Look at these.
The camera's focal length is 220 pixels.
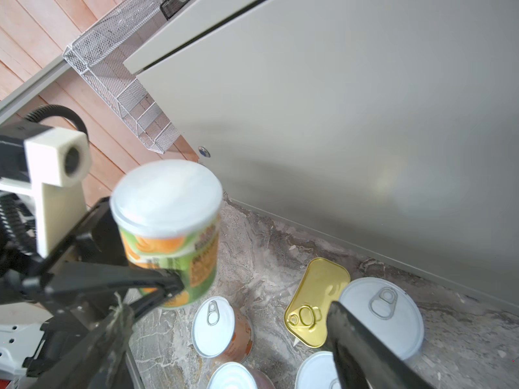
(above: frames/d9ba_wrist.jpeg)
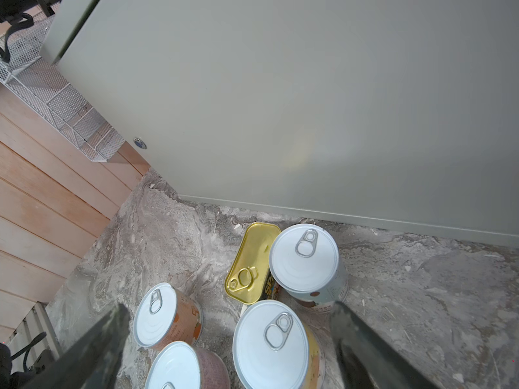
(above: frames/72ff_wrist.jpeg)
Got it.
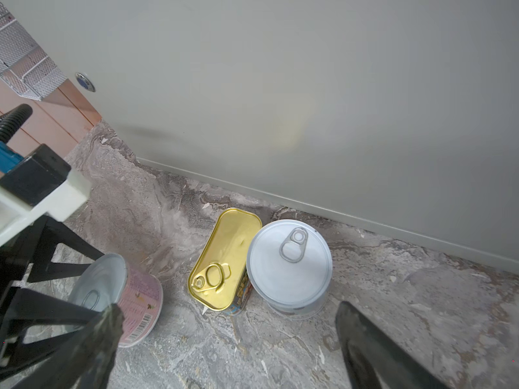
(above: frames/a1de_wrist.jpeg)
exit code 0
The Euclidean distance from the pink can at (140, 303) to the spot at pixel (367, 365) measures 207 mm.
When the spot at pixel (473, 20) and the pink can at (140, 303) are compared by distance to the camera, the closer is the spot at pixel (473, 20).
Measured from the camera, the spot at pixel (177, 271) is 282 mm away.
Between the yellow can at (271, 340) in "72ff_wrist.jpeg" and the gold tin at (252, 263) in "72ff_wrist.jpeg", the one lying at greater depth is the gold tin.
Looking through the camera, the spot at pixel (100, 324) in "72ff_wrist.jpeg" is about 71 mm away.
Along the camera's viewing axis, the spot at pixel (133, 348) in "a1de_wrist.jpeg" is 241 mm out.
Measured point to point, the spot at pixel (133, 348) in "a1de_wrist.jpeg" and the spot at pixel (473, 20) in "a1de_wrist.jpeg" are 364 mm apart.
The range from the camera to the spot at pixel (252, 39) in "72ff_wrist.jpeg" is 165 mm.
